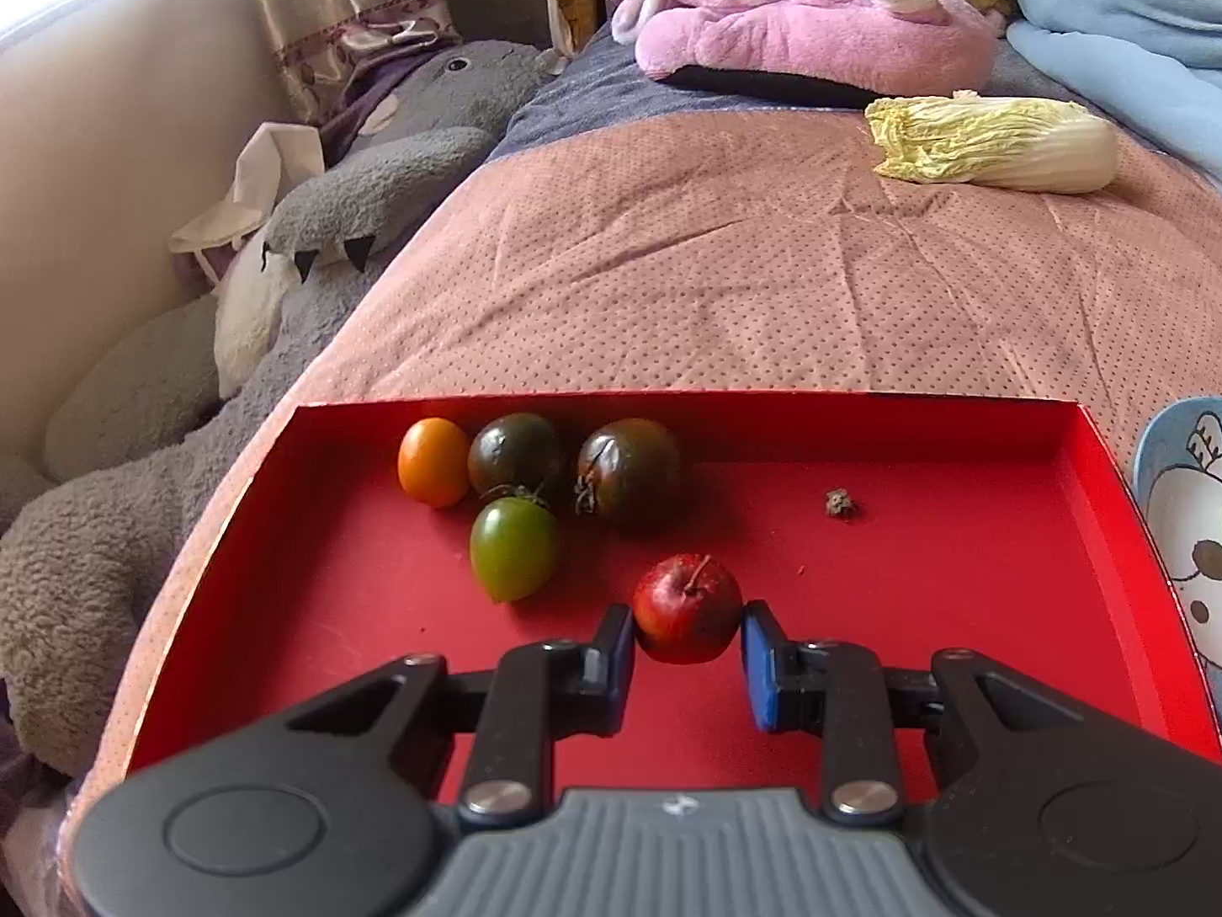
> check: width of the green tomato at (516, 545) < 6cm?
yes
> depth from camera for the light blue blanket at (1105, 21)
approximately 55.6cm
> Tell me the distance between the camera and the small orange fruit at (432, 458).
approximately 21.6cm
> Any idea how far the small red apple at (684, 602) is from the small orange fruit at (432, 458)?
approximately 12.4cm
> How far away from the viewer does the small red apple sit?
approximately 14.0cm
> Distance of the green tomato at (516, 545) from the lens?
approximately 19.0cm
